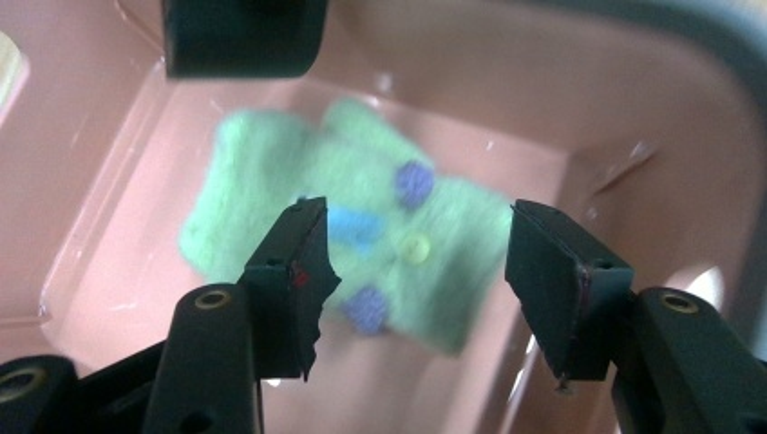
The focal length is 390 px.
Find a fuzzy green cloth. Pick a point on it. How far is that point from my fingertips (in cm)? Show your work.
Where the fingertips would meet: at (416, 243), depth ~ 11.4 cm
Fuzzy green cloth: at (418, 225), depth ~ 14.0 cm
Forward = object depth - fingertip depth = 14.0 - 11.4 = 2.6 cm
Right of the fingertips ~ 0.3 cm
Down from the fingertips ~ -0.5 cm
Straight-line distance = sqrt(forward**2 + right**2 + down**2) = sqrt(2.6**2 + 0.3**2 + (-0.5)**2) = 2.7 cm
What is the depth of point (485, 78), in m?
0.146
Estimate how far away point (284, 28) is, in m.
0.128
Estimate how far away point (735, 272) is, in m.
0.086
